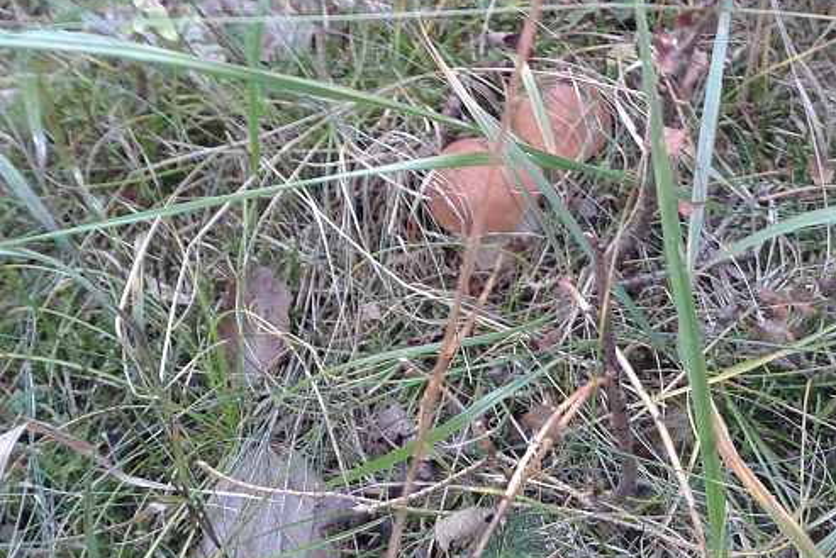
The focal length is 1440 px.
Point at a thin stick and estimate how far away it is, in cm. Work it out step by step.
Position in the image: (613, 375)
Edges: (592, 236), (626, 497)
Apparent span = √((626 − 592)² + (497 − 236)²) = 263 px
Actual span ≈ 11.4 cm
Distance from the camera = focal length × actual span / apparent span = 1440 × 11.4 / 263 = 62.4 cm
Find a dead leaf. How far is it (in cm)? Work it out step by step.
Position in the image: (256, 326)
Edges: (246, 380), (267, 268)
Apparent span = √((267 − 246)² + (380 − 268)²) = 114 px
Actual span ≈ 5.9 cm
Distance from the camera = focal length × actual span / apparent span = 1440 × 5.9 / 114 = 74.5 cm
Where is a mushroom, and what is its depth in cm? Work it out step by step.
Position in the image: (473, 197)
Edges: (431, 177), (528, 214)
Apparent span = √((528 − 431)² + (214 − 177)²) = 104 px
Actual span ≈ 5.3 cm
Distance from the camera = focal length × actual span / apparent span = 1440 × 5.3 / 104 = 73.4 cm
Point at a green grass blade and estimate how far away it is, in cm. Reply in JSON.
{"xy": [682, 280], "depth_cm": 56.3}
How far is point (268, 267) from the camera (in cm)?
76.8
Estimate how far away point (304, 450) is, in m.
0.710
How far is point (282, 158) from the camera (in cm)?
78.5
